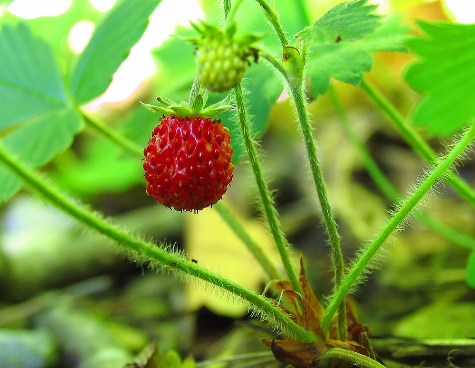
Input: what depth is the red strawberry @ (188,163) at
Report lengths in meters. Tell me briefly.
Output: The red strawberry @ (188,163) sits 0.099 meters from the camera.
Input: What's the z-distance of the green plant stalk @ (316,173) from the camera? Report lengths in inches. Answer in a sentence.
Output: In this image, the depth of the green plant stalk @ (316,173) is roughly 4.3 inches.
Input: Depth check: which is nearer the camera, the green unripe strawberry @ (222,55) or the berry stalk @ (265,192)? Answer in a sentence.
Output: Weighing the green unripe strawberry @ (222,55) against the berry stalk @ (265,192) for camera distance, the nearer is the green unripe strawberry.
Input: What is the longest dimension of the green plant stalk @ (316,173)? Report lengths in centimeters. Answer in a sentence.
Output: The overall length of the green plant stalk @ (316,173) works out to 4.5 centimeters.
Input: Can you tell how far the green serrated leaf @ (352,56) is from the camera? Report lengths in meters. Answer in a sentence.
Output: From the viewpoint of this photo, the green serrated leaf @ (352,56) is 0.127 meters away.
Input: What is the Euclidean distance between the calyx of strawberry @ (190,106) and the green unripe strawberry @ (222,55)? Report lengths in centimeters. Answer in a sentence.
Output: The green unripe strawberry @ (222,55) lies at a distance from the calyx of strawberry @ (190,106) of about 1.4 centimeters.
